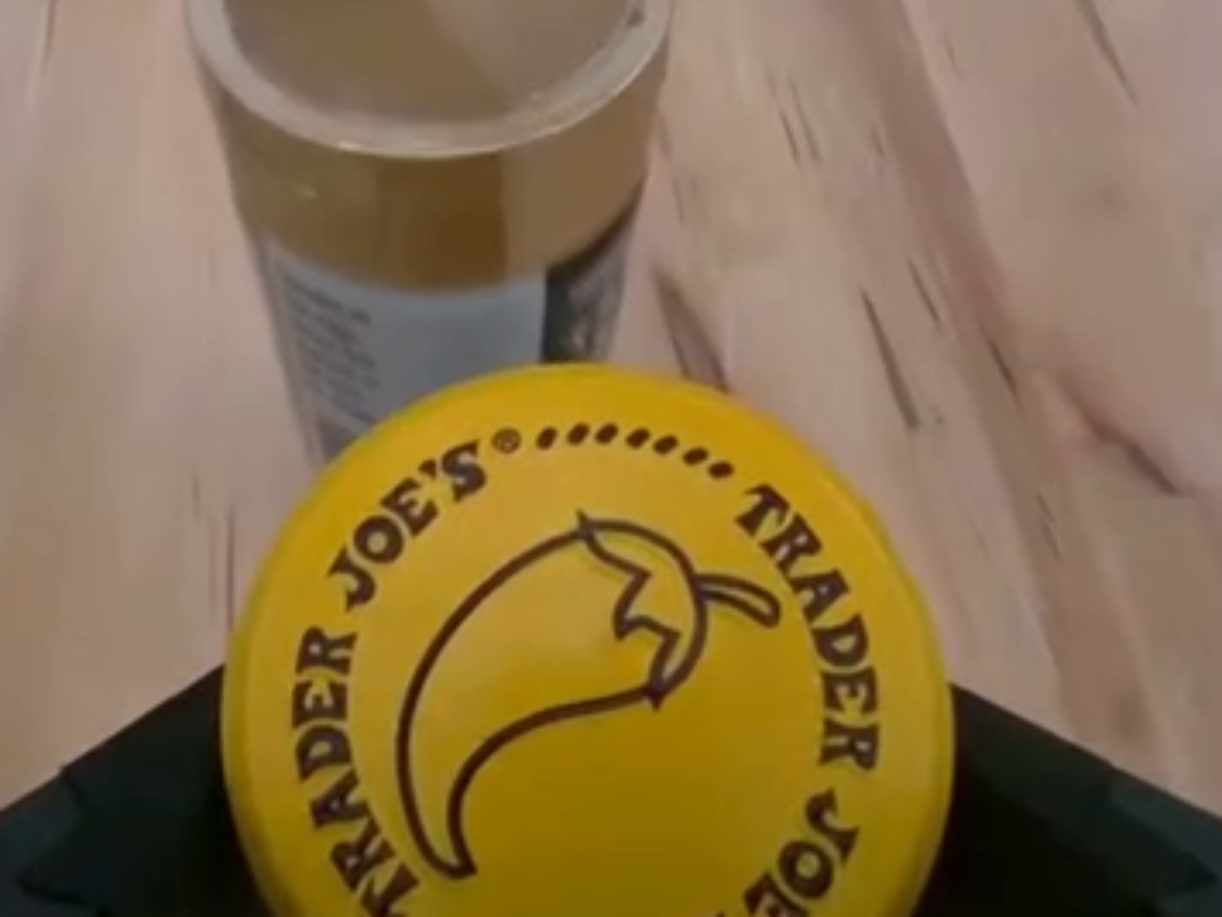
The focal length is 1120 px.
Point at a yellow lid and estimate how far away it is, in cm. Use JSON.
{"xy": [592, 705], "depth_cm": 7.0}
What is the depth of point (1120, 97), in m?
0.275
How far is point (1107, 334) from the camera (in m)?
0.242
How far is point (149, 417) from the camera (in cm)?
23.8
